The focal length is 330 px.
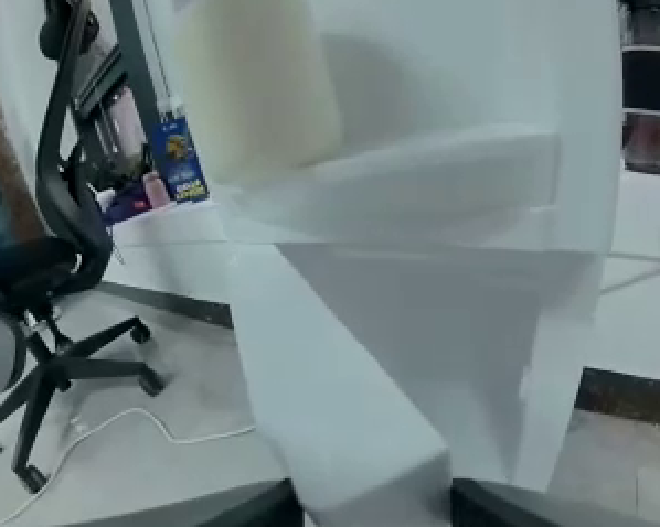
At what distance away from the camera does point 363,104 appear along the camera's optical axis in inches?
8.11

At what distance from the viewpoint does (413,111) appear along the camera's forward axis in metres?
0.19

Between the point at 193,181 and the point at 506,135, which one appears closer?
the point at 506,135

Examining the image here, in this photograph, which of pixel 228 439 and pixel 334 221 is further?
pixel 228 439

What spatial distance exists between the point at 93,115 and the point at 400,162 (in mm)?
2345

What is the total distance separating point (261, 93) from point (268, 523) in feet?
0.57

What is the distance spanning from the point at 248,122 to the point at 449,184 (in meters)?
0.10

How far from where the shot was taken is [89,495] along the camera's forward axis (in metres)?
0.53

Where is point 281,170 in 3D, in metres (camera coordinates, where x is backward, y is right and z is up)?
(-0.173, -0.025, 0.048)

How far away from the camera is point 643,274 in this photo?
1.075 feet

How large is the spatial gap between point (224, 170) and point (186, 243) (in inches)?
34.66

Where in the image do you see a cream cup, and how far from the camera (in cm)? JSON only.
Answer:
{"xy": [254, 76], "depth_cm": 15.4}

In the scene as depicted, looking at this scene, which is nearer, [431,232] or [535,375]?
[431,232]

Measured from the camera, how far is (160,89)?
4.238 feet

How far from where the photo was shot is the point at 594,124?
0.12 meters

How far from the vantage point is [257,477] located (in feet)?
1.66

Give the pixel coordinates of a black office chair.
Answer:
(12, 274)

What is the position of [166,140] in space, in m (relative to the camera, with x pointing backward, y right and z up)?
(-1.108, -0.568, 0.437)

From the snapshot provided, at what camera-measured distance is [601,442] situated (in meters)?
0.38
